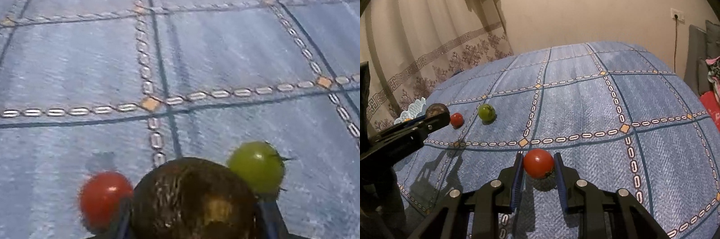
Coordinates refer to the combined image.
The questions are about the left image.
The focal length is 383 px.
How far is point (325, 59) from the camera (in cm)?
29.0
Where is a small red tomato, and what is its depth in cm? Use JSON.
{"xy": [105, 193], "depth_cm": 17.4}
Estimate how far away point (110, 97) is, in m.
0.26
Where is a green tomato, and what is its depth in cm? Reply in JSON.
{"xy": [256, 167], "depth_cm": 18.6}
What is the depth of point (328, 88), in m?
0.26
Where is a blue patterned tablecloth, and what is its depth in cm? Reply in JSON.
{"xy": [323, 54], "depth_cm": 29.3}
